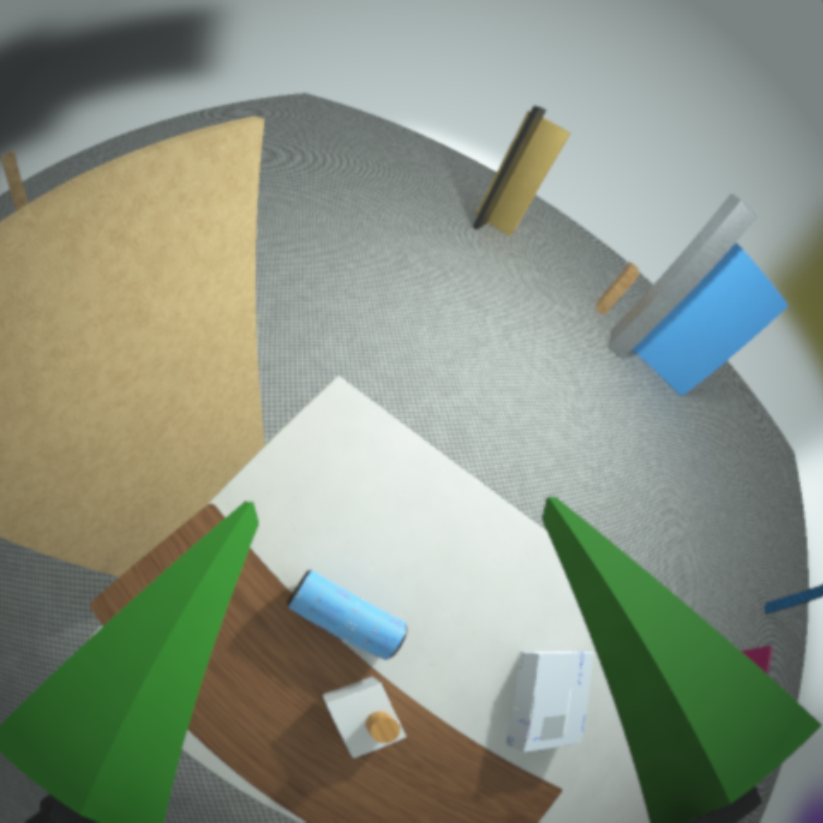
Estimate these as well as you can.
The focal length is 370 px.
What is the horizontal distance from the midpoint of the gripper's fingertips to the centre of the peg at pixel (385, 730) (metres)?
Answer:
0.180
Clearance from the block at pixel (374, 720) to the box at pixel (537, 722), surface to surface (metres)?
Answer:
0.162
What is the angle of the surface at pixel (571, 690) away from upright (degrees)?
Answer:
90
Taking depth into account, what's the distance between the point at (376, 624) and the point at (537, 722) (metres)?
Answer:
0.264
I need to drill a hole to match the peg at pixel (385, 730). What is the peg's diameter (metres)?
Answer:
0.031
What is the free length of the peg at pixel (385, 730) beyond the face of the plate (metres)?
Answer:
0.030
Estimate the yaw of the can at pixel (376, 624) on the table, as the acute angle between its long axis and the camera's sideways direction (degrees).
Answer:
27
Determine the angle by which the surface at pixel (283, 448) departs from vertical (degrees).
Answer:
90
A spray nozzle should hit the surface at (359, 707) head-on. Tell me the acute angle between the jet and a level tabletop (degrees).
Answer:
89
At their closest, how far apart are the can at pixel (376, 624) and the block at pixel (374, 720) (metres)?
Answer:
0.027
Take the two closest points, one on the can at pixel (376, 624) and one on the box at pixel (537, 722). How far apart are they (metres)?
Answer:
0.183
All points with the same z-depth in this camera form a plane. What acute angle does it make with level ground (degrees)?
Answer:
35
